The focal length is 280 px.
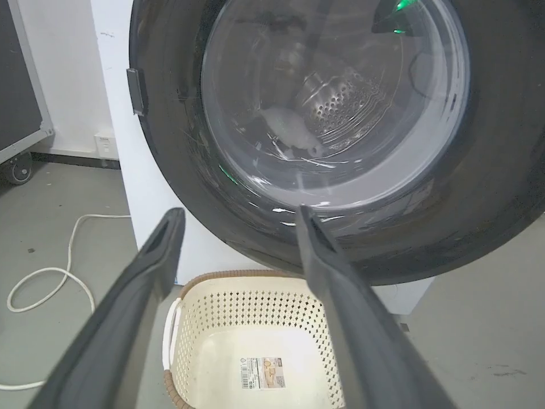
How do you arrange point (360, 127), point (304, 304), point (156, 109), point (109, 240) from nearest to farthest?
1. point (156, 109)
2. point (360, 127)
3. point (304, 304)
4. point (109, 240)

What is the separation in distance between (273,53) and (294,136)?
0.426 feet

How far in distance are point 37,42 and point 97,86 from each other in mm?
239

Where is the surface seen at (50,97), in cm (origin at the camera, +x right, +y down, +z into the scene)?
(-84.0, -40.4, 93.4)

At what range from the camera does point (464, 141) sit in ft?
1.186

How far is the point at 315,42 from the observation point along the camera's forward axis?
1.238ft

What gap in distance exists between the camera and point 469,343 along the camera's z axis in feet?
2.082

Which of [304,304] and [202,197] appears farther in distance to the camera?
[304,304]

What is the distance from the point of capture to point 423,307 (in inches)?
27.61

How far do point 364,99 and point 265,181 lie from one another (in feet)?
0.645

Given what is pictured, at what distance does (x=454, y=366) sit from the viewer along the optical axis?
587mm

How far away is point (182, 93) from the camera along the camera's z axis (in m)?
0.374

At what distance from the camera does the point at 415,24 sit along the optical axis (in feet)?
1.131

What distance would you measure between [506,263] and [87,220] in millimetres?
1282

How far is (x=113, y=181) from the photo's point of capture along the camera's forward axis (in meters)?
1.010

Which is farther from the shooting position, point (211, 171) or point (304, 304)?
point (304, 304)

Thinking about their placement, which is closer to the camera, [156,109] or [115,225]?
[156,109]

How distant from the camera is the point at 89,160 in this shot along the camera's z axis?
3.531ft

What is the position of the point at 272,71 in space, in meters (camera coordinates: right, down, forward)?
(-0.001, -0.195, 0.402)

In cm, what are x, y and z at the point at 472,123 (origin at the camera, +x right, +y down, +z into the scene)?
(24.4, -9.9, 35.1)

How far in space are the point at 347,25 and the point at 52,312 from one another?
30.82 inches

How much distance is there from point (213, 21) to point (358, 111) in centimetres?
24.2

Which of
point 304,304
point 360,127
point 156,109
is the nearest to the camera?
point 156,109
